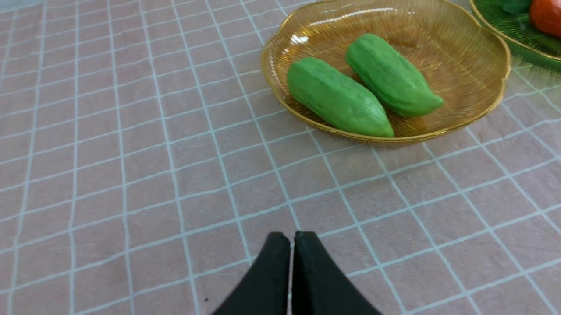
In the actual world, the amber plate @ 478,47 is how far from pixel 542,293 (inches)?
10.3 in
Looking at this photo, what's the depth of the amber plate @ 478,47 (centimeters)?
42.6 cm
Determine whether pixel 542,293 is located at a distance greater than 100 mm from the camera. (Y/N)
Y
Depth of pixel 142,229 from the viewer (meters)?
0.346 m
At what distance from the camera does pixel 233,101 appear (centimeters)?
43.9 cm
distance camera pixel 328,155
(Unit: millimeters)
377 mm
